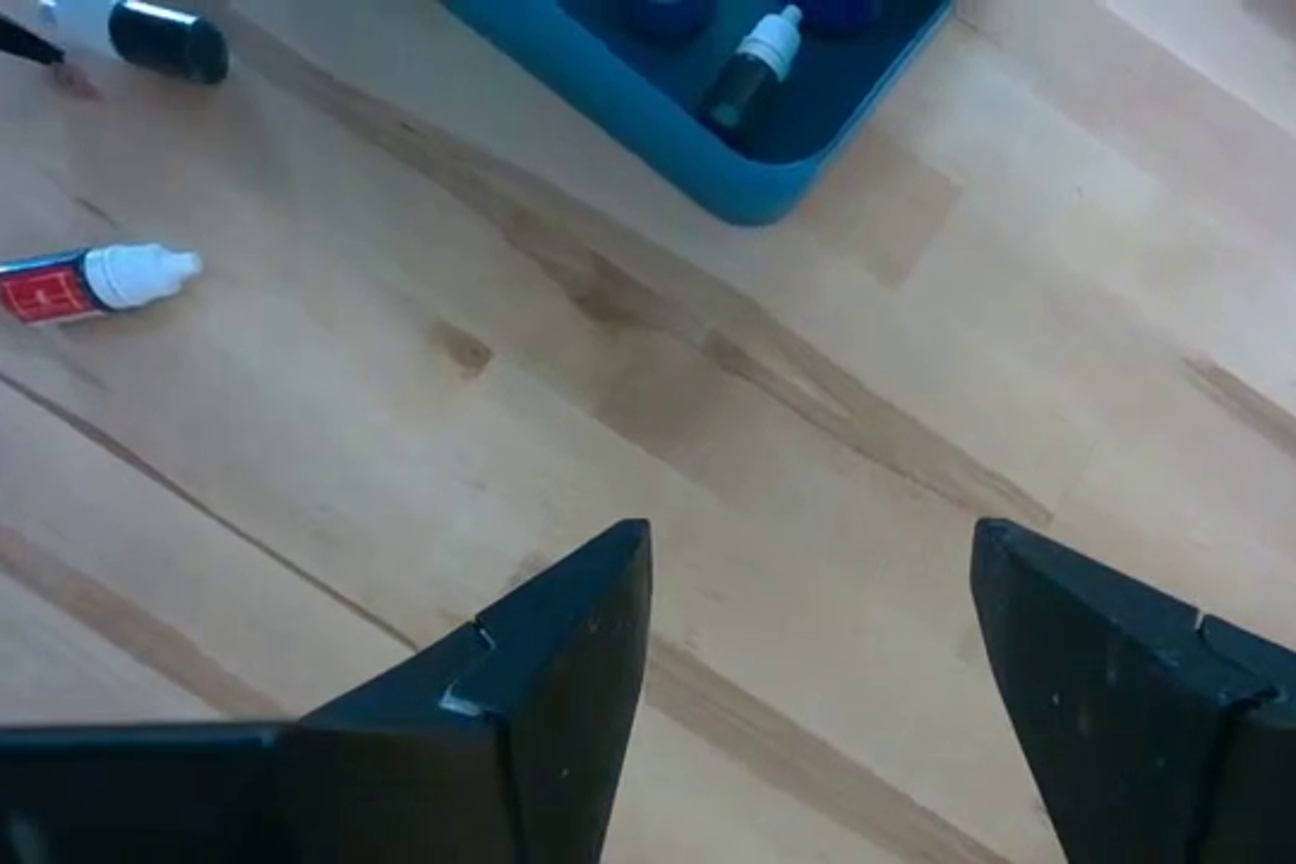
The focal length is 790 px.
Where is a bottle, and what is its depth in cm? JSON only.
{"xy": [85, 284], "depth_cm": 21.7}
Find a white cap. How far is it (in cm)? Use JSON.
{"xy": [140, 274], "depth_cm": 22.1}
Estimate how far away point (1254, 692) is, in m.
0.06
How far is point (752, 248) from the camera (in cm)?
25.4
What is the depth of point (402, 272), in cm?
24.3
